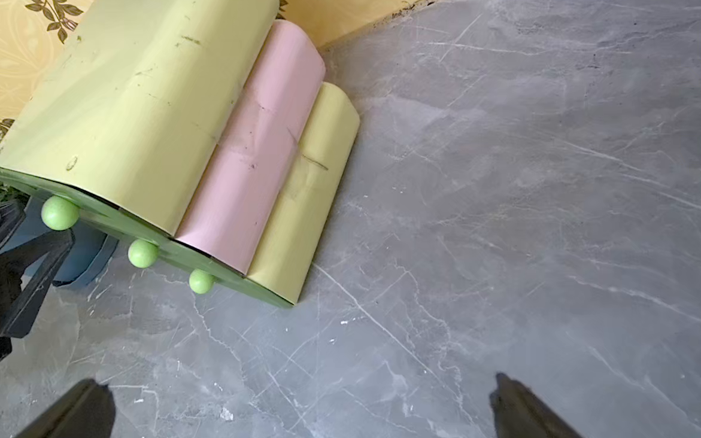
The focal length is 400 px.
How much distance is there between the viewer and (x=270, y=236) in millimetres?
335

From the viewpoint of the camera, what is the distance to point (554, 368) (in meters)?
0.293

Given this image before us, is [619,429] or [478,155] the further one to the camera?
[478,155]

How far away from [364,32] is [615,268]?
0.375m

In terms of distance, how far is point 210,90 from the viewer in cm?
25.3

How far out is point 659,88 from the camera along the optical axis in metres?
0.339

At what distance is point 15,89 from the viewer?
0.578 metres

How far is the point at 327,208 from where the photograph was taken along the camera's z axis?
15.62 inches

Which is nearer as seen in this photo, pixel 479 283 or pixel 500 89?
pixel 479 283

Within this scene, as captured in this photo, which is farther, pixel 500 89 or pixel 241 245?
pixel 500 89

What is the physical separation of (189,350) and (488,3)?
1.543 ft

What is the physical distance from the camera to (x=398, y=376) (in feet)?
1.068

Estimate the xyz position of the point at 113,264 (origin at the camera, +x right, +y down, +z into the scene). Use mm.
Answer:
(-329, 60, 528)

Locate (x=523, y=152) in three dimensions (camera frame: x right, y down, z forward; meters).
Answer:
(0.142, -0.054, 0.361)

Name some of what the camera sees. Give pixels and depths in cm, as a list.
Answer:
- light green top knob (61, 212): 25.7 cm

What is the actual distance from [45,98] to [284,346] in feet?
0.924

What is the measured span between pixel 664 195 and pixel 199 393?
402 millimetres

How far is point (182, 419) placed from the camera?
0.383 metres
